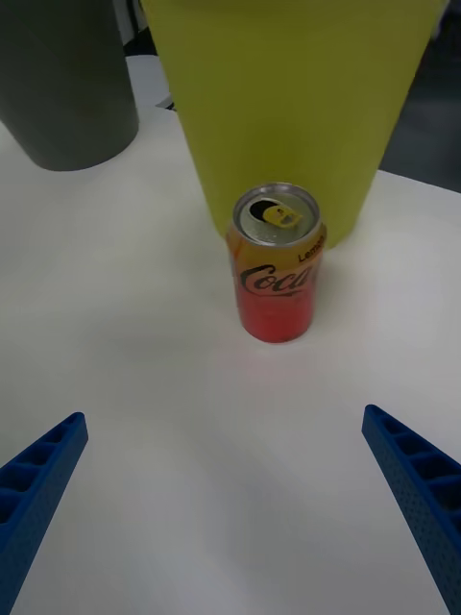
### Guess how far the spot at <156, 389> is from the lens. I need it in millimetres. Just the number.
298

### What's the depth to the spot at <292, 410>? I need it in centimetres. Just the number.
27.7

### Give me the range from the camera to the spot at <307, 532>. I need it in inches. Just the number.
9.2

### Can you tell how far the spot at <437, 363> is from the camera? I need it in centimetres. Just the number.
28.3

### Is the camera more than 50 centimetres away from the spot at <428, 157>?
Yes

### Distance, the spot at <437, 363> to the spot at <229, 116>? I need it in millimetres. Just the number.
233

